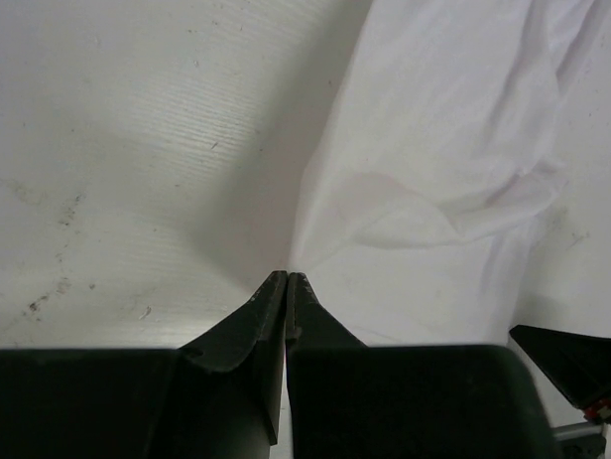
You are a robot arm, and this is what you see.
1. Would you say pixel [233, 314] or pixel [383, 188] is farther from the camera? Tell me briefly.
Farther: pixel [383, 188]
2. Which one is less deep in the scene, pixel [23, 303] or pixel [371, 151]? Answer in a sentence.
That would be pixel [23, 303].
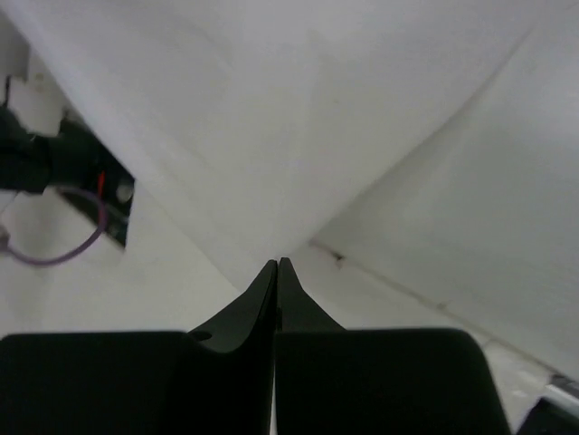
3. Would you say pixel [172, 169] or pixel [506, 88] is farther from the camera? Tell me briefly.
Farther: pixel [172, 169]
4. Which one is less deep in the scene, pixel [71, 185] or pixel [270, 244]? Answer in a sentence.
That would be pixel [270, 244].
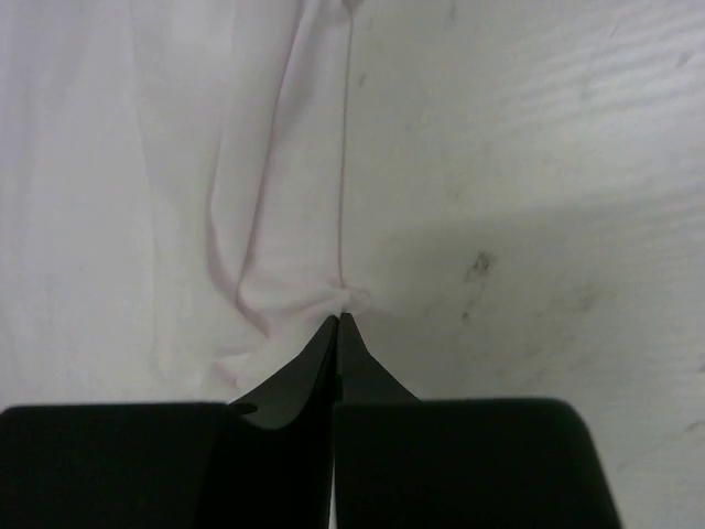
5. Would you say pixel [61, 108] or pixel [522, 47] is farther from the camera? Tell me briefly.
Farther: pixel [61, 108]
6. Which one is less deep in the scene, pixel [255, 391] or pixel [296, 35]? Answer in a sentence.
That would be pixel [255, 391].
